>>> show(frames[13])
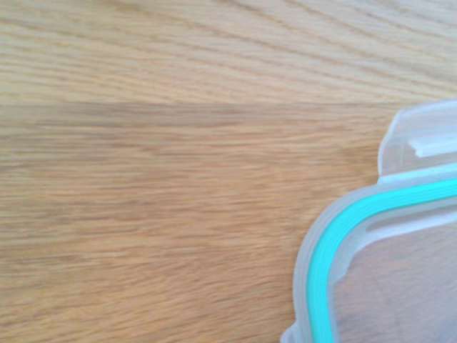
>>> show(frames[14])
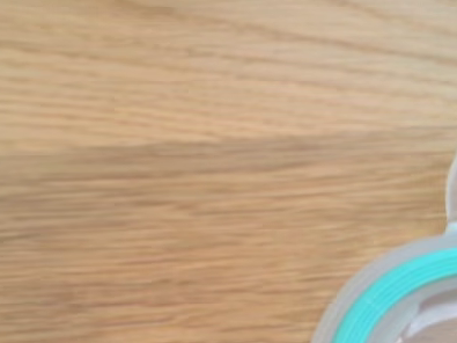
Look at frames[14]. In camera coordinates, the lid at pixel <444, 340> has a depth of 164 millimeters.
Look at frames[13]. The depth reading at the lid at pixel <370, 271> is 157 millimeters.
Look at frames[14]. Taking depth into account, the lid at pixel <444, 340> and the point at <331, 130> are 56 millimeters apart.
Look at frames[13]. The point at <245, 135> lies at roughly 145 millimeters from the camera.
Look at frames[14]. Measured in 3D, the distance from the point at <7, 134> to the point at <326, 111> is 73 millimeters.
